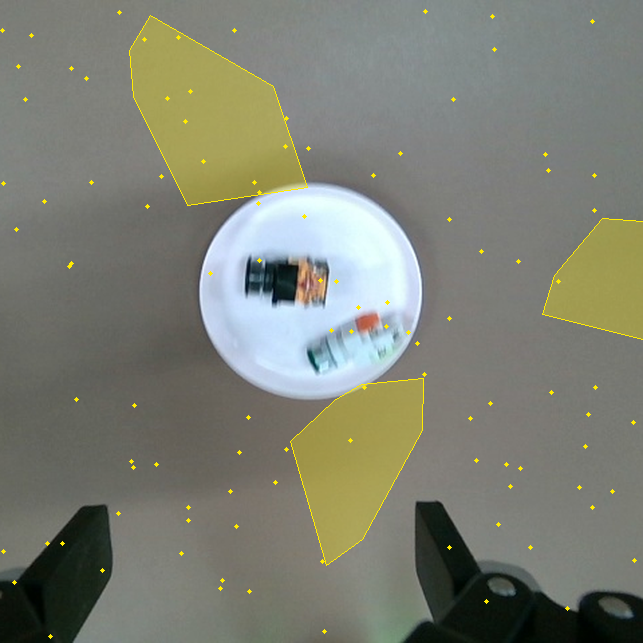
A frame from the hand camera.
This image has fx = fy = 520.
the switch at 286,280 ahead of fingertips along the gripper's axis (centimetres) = 27
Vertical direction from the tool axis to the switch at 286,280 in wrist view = up
